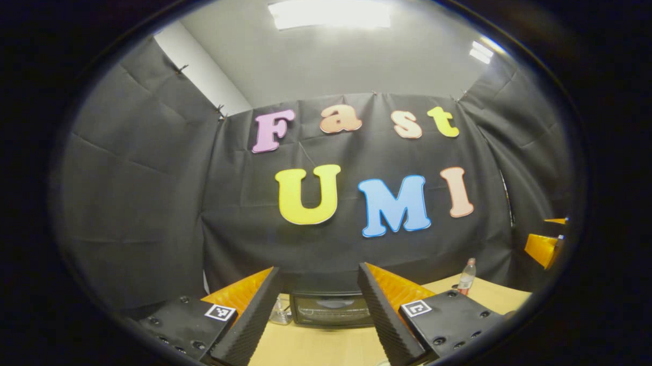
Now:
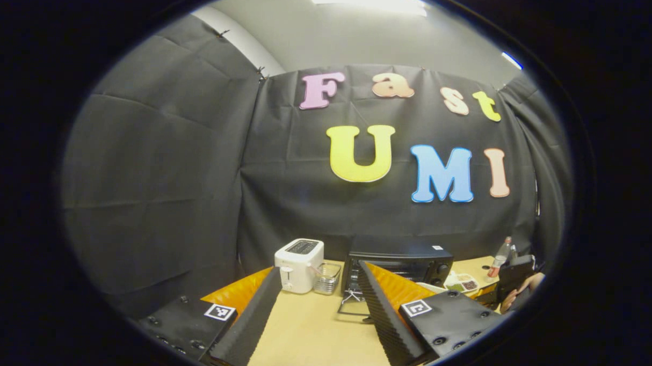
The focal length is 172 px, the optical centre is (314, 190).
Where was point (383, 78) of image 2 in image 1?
[332, 112]
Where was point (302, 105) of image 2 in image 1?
[254, 149]
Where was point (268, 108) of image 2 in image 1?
[224, 152]
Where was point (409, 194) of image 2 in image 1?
[360, 229]
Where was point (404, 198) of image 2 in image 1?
[355, 235]
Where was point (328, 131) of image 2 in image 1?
[277, 176]
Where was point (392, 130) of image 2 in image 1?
[337, 169]
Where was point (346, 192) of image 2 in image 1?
[298, 233]
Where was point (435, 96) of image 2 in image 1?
[385, 123]
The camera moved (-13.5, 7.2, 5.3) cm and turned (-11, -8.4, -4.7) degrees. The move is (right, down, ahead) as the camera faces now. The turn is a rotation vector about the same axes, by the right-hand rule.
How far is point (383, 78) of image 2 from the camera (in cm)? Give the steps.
In image 1: (332, 112)
Lens distortion: too large to triangulate
Estimated depth ≈ 83.1 cm
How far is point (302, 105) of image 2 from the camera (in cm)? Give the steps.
In image 1: (254, 149)
Lens distortion: too large to triangulate
Estimated depth ≈ 97.3 cm
